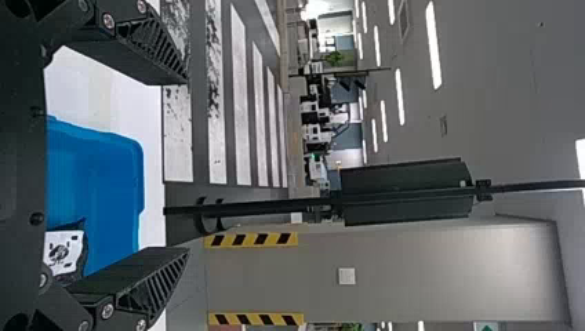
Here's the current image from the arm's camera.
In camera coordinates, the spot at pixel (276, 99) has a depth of 243.9 inches.
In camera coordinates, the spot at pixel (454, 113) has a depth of 153.5 inches.
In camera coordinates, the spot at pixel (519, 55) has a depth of 97.6 inches.
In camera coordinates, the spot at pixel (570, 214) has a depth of 79.6 inches.
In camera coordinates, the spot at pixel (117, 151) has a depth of 18.9 inches.
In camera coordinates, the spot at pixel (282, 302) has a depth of 93.7 inches.
